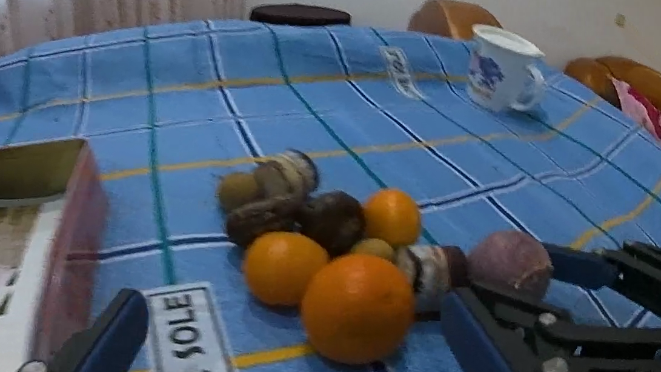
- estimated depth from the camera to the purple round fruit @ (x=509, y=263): 14.3 cm.
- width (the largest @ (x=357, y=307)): 4.5 cm.
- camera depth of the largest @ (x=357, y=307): 13.0 cm.
